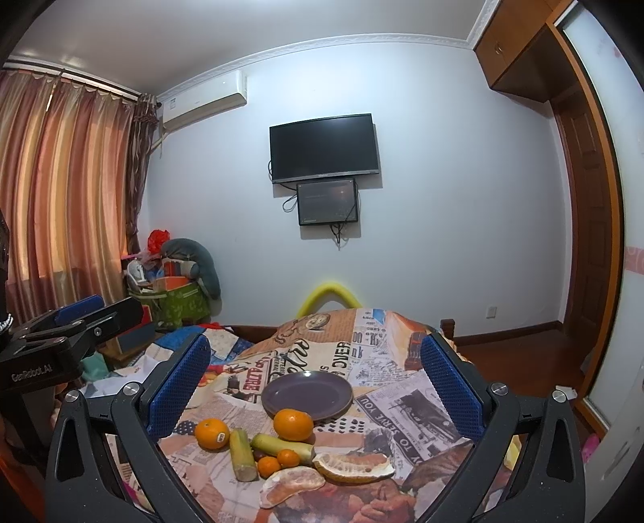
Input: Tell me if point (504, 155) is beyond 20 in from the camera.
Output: yep
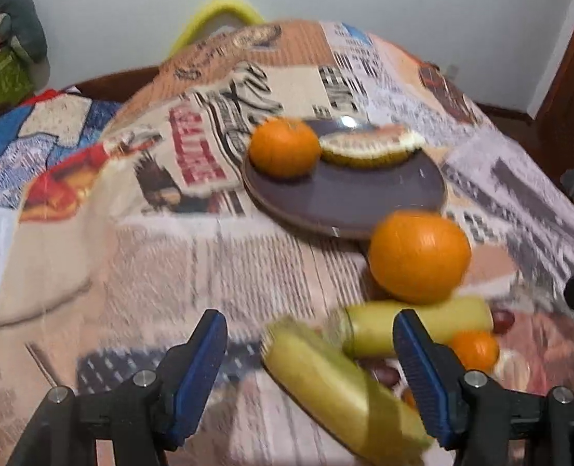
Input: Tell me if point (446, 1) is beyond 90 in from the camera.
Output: nope
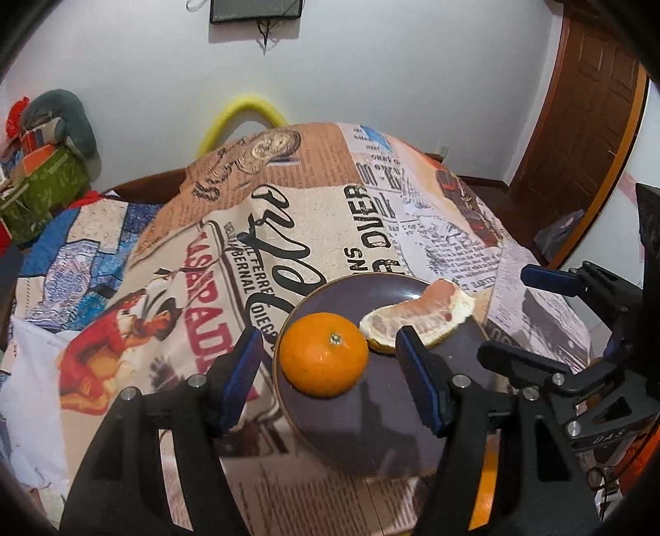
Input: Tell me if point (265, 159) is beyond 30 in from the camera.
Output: nope
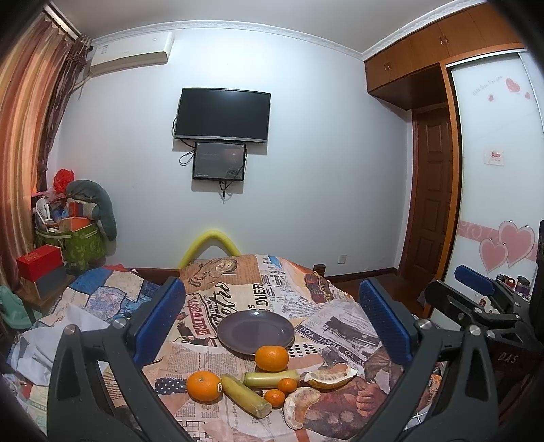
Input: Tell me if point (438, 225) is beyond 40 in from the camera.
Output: yep
